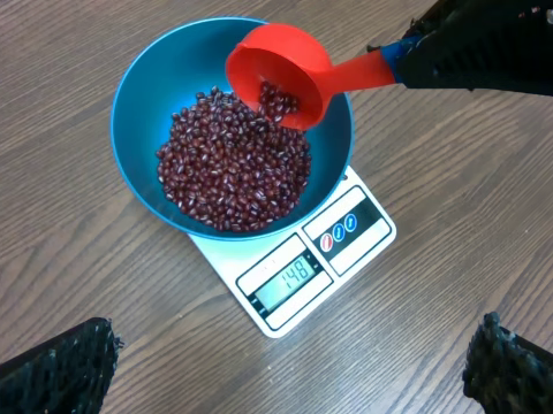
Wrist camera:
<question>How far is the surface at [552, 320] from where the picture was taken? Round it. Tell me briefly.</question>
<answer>Depth: 34 centimeters.</answer>
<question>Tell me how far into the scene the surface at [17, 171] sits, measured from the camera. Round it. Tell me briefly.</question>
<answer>35 centimeters.</answer>
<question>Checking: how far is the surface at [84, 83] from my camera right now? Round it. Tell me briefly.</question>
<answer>Approximately 37 centimeters.</answer>
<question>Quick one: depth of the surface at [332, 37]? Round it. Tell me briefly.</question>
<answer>40 centimeters, roughly.</answer>
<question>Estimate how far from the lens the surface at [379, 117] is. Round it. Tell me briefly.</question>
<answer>Estimated at 38 centimeters.</answer>
